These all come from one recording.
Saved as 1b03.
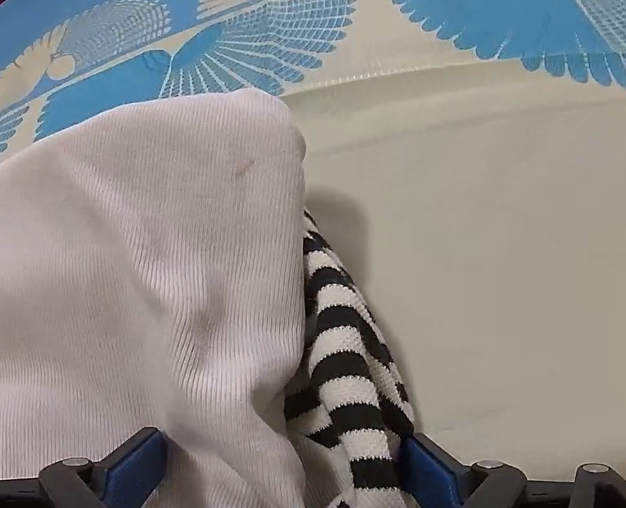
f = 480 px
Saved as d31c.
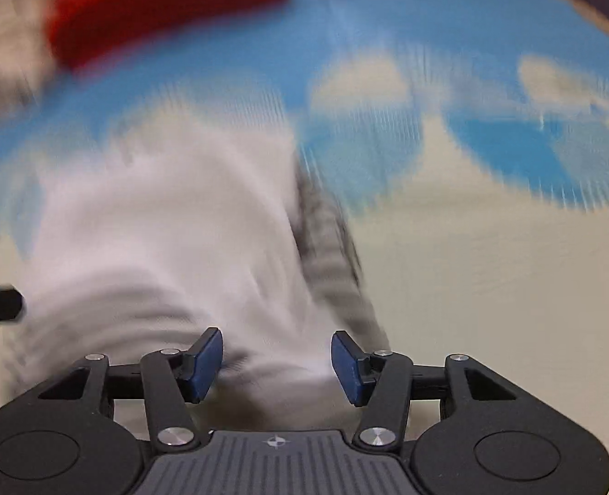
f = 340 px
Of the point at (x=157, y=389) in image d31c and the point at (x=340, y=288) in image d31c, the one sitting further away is the point at (x=340, y=288) in image d31c.
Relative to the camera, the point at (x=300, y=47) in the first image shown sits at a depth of 302 millimeters.
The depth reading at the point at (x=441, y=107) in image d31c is 341 millimeters.
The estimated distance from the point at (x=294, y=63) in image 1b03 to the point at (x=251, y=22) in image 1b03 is 78 millimeters.
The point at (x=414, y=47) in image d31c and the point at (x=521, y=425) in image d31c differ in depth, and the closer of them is the point at (x=521, y=425) in image d31c.
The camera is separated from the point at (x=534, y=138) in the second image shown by 300 millimeters.
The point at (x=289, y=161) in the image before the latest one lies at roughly 164 millimeters from the camera.
